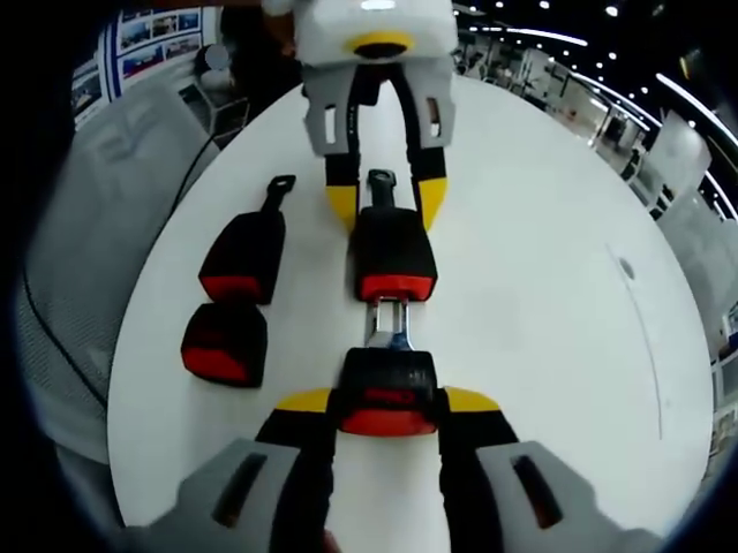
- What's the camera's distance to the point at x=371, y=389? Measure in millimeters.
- ~104 millimeters
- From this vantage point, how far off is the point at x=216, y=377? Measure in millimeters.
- ~107 millimeters
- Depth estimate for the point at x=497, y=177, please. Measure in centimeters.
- ~27.6 centimeters
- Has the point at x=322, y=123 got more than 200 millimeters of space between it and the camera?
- No
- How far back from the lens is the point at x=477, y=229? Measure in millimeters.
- ~212 millimeters
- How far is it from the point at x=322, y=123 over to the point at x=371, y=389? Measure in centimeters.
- ~15.1 centimeters
